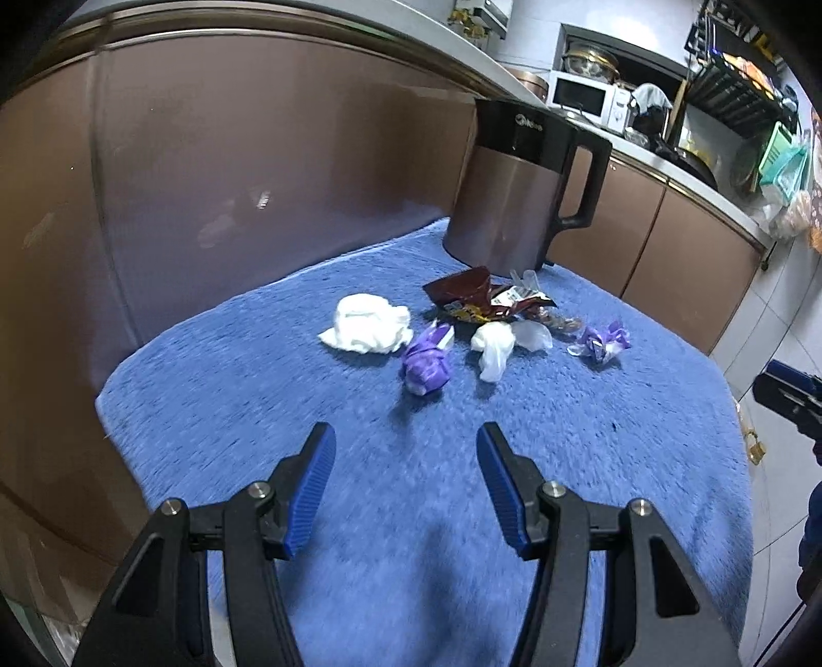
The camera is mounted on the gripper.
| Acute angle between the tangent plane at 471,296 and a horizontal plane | 85° |
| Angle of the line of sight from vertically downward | 52° |
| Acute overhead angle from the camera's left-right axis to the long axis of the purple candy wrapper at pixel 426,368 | 79° |
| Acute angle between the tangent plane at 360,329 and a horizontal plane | 16° |
